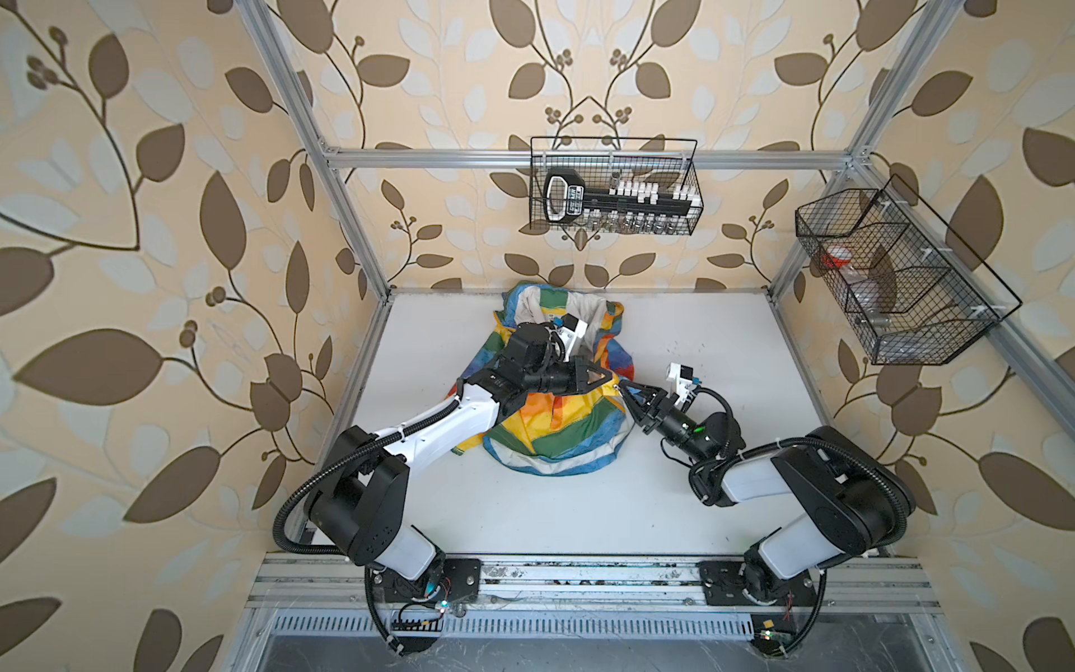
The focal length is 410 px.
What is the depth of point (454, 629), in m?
0.712
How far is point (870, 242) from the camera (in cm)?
85.5
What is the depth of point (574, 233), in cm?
110.5
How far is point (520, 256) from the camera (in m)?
1.167
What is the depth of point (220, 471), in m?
0.675
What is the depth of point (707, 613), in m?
0.729
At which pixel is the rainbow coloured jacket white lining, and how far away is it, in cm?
(585, 432), 91.8 cm
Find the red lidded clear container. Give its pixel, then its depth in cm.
(839, 256), 81.7 cm
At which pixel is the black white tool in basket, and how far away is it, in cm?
(566, 196), 84.4 cm
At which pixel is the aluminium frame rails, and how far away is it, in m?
(874, 612), 0.761 m
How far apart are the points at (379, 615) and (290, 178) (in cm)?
86.1
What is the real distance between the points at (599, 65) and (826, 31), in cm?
41.9
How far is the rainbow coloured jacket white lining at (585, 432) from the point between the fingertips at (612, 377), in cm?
19.8
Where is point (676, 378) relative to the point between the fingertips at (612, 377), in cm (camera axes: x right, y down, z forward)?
12.4, 0.4, 0.8
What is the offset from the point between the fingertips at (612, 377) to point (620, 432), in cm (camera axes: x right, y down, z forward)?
3.3, 13.3, 11.4
